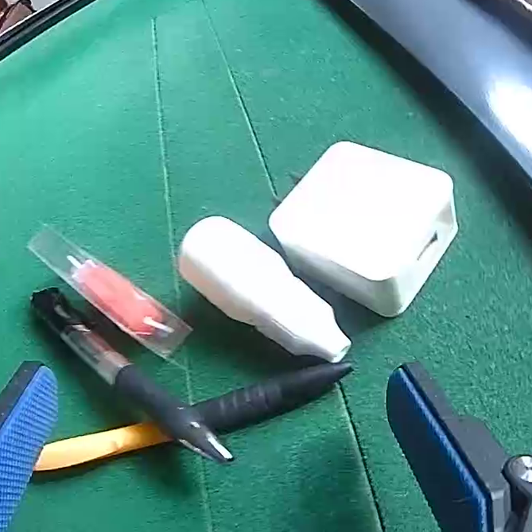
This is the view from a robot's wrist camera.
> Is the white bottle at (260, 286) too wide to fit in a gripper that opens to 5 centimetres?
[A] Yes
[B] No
B
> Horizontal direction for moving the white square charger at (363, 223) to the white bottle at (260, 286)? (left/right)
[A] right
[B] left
B
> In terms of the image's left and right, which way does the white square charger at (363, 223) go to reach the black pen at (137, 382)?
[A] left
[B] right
A
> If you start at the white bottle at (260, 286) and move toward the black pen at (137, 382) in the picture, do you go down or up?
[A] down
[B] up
A
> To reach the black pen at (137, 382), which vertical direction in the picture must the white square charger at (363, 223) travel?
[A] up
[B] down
B
